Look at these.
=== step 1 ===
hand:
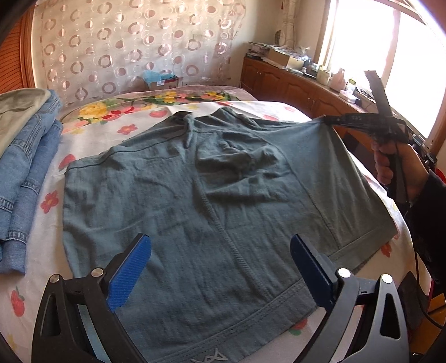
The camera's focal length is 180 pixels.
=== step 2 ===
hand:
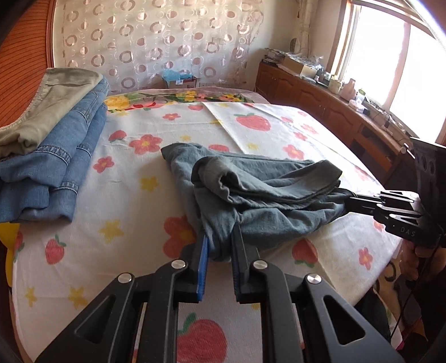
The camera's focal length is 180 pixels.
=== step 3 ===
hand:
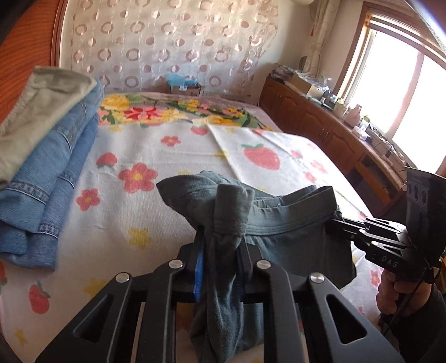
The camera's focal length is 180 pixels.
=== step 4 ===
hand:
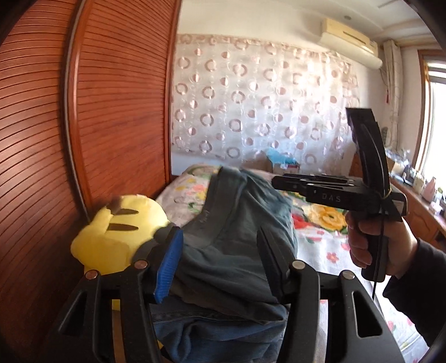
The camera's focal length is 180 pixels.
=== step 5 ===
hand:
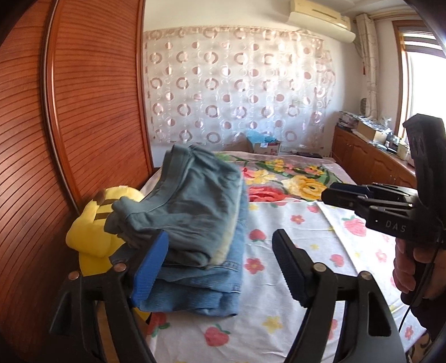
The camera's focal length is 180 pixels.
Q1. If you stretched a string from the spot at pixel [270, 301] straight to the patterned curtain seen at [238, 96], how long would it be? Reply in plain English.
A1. 73.6in

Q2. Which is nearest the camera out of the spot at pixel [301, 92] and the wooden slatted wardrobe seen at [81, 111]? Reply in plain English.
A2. The wooden slatted wardrobe seen at [81, 111] is in front.

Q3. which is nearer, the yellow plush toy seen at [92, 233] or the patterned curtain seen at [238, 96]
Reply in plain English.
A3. The yellow plush toy is the nearer one.

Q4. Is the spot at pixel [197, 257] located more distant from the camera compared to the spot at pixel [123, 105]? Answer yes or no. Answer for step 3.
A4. no

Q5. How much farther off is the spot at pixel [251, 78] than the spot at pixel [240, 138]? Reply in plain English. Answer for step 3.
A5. About 56.2in.

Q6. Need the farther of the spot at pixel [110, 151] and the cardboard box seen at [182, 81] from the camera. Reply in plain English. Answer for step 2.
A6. The cardboard box seen at [182, 81] lies farther out.

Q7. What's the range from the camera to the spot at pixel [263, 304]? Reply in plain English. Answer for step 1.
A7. Somewhere near 4.1in.

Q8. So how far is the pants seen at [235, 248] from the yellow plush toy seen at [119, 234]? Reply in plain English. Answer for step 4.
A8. Approximately 13.5in.

